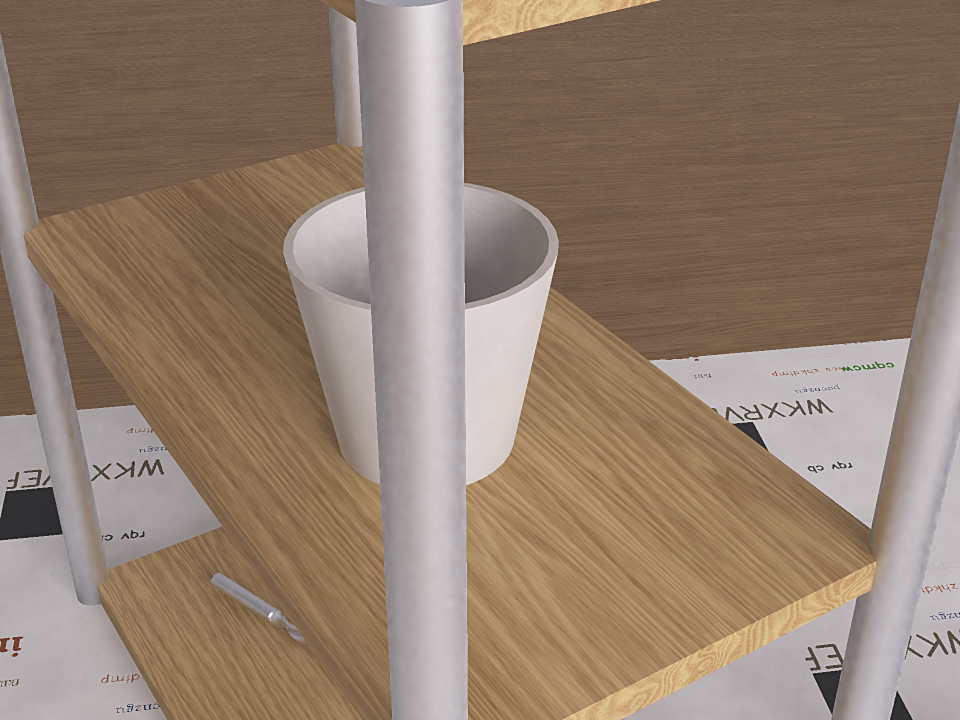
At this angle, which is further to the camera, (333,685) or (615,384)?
(333,685)

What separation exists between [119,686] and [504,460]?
0.306 meters

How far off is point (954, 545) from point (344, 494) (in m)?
0.439

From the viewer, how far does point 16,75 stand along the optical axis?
3.321m

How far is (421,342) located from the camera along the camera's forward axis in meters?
0.264

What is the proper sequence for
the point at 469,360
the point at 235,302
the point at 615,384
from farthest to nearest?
1. the point at 235,302
2. the point at 615,384
3. the point at 469,360

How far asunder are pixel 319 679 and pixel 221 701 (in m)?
0.047

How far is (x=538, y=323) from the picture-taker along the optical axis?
0.431m

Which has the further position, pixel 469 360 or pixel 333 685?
pixel 333 685

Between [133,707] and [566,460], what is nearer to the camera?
[566,460]

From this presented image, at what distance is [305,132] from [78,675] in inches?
97.18

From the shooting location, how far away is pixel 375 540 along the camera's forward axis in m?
0.428

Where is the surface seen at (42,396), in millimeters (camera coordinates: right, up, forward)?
(-205, -17, 642)

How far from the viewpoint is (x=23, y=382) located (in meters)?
2.234

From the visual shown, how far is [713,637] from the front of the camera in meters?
0.394

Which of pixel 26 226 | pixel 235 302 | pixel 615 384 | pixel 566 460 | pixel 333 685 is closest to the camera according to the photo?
pixel 566 460

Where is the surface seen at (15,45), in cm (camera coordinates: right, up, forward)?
(-118.4, 80.1, 348.7)

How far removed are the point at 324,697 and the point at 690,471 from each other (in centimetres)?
26.8

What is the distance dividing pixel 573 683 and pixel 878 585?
0.359 ft

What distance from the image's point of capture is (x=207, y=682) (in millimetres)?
656

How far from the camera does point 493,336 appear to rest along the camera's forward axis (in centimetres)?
41.0

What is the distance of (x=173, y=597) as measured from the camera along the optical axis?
2.309 ft

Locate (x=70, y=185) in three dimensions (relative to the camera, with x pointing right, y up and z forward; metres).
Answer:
(-0.846, 0.361, 2.828)
